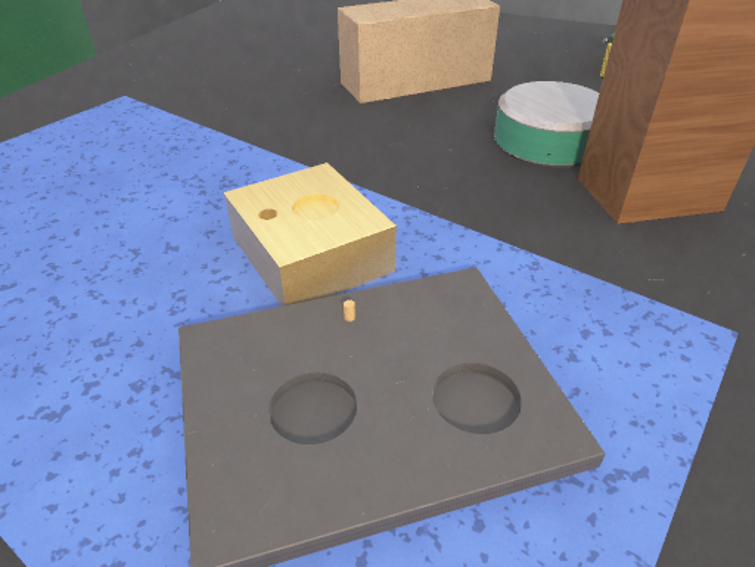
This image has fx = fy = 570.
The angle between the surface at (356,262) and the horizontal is 90 deg.
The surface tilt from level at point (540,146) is 90 deg.
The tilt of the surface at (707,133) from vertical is 0 deg.
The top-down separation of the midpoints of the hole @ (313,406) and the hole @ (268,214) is 4.7 in.
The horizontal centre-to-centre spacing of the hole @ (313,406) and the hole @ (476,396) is 2.8 in.
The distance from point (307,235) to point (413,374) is 3.8 in.
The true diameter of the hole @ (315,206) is 1.0 in.
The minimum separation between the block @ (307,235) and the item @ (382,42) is 6.6 in.
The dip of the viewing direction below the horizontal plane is 41 deg.
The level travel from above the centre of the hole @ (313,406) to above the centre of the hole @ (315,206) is 4.8 in.
